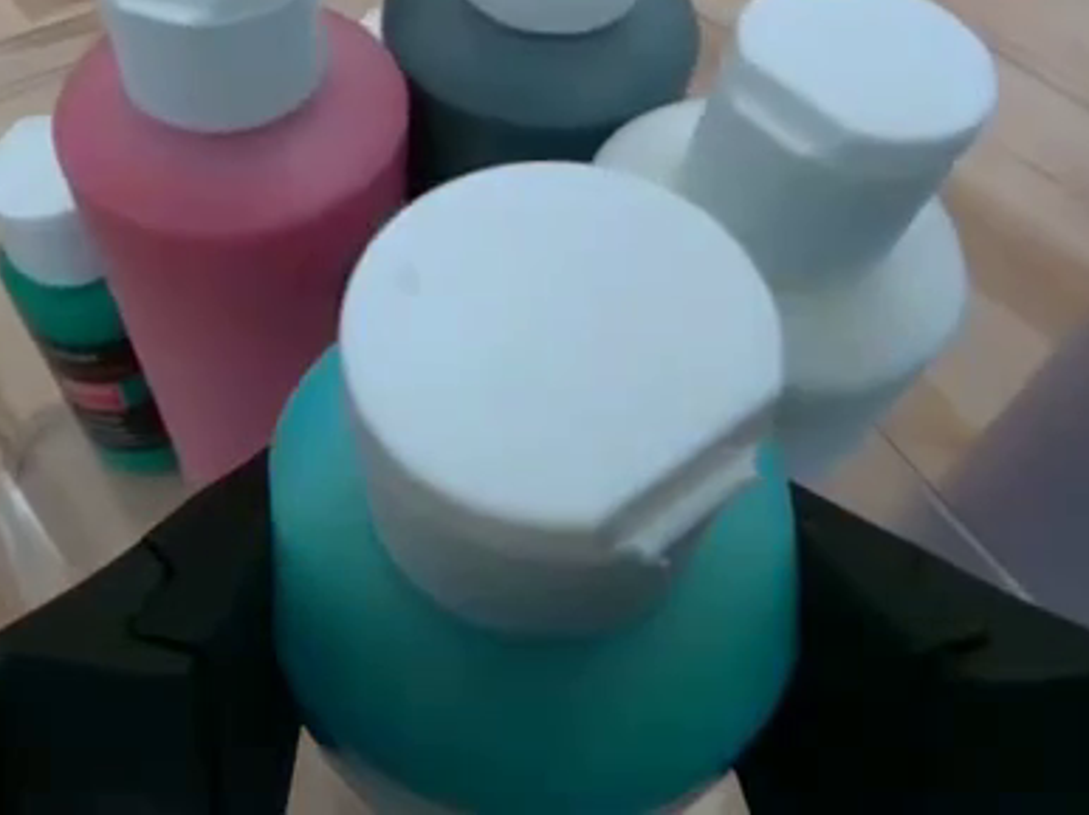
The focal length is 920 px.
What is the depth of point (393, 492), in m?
0.06
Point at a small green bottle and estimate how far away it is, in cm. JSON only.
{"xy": [69, 294], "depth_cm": 17.7}
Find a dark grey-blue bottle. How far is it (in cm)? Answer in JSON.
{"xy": [540, 40], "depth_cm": 12.7}
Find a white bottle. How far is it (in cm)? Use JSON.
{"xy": [822, 224], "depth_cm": 10.2}
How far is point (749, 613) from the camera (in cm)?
6.7
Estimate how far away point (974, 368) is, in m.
0.27
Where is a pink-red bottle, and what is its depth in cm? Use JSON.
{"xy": [227, 136], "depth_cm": 11.5}
